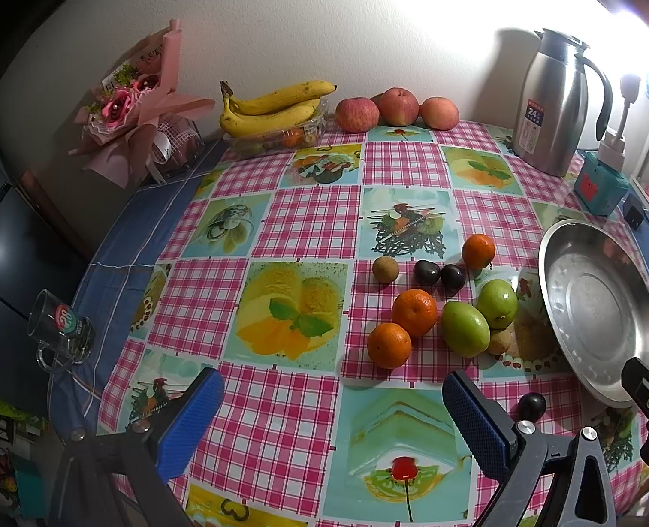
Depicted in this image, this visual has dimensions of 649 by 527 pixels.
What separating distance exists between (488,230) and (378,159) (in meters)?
0.195

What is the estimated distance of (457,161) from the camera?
35.4 centimetres

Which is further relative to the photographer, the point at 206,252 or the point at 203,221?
the point at 203,221

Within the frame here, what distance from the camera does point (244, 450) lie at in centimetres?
17.5

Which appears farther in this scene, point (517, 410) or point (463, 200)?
point (463, 200)

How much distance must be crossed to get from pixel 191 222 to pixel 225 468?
0.350 m

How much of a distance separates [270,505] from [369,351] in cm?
15.7

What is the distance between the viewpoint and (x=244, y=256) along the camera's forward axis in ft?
1.024

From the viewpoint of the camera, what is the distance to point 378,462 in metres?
0.158

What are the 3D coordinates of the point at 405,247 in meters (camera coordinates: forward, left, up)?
(0.279, -0.088, 0.018)

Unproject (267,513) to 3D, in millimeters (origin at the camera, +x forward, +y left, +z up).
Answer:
(135, 48, -197)

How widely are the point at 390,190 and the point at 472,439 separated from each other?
0.316 meters

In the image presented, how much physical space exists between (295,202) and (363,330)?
0.670 ft

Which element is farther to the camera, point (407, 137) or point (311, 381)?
point (407, 137)

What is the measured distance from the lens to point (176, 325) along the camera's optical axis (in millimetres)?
274

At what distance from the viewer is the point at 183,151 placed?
1.614 feet

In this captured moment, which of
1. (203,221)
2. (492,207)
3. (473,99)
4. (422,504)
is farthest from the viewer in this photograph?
(473,99)

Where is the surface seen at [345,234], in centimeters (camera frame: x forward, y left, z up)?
(30.5, -2.4, 3.3)

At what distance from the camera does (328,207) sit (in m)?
0.337

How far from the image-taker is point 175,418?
65mm

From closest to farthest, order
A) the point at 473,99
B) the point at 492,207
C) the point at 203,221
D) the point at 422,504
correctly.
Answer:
the point at 422,504 < the point at 492,207 < the point at 203,221 < the point at 473,99

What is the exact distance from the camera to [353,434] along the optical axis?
178 millimetres

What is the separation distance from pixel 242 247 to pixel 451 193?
0.283m
